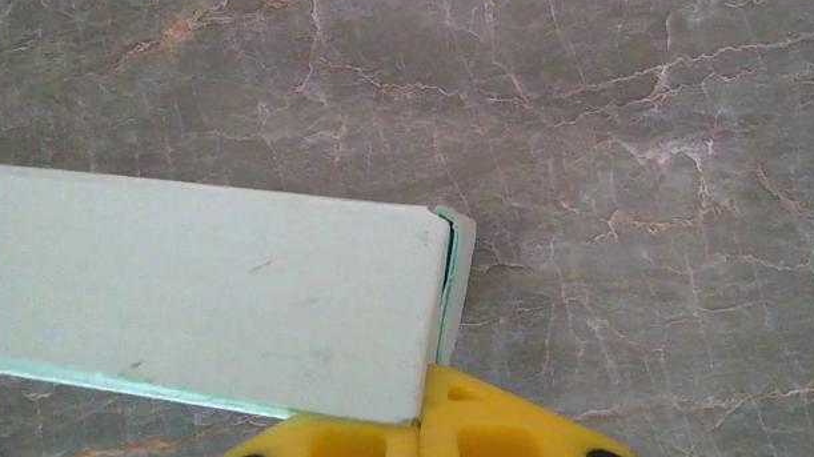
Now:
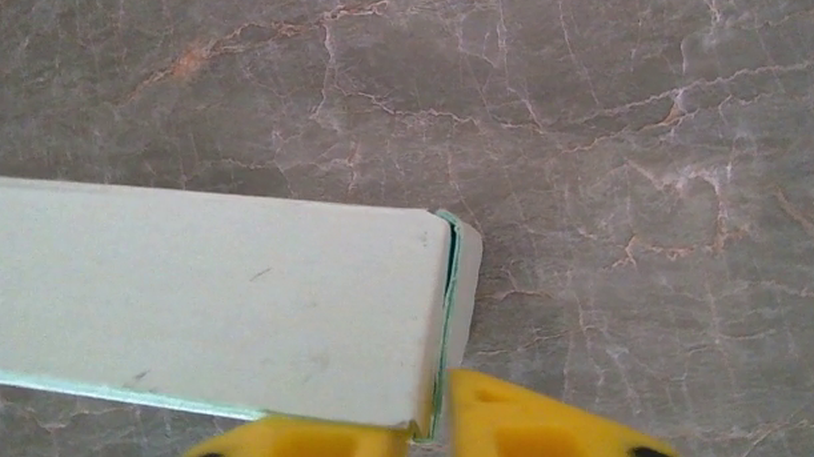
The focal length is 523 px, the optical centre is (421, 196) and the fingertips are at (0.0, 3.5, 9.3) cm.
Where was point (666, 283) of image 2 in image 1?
[647, 256]
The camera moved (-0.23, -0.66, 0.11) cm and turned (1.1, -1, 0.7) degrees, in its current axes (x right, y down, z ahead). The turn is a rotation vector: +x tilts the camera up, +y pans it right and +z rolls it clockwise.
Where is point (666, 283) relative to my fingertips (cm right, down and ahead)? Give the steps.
Match in image 1: (647, 256)
Lens distortion: small
Without the rotation = (647, 256) rotated by (-1.1, 1, -0.7) degrees = (659, 264)
Shift in y = 264 − 283 = -19 px
Pixels from centre = 264 − 196 = 68 px
Depth = (focal length × move down − pixels from centre × move ahead) / shift = (523 × (-0.66) − 68 × 0.11) / (-19) = (-345.18 − 7.48) / (-19) = -352.66 / (-19) = 18.6 cm
Right of the camera = (x − centre x) × depth / focal length = (666 − 421) × 18.6 / 523 = 8.7 cm
Down from the camera = (y − centre y) × depth / focal length = (283 − 196) × 18.6 / 523 = 3.1 cm
Offset = (right, down, depth) − fingertips = (8.7, 3.1, 18.6) − (0.0, 3.5, 9.3) = (8.7, -0.4, 9.3) cm
Between the fingers? no
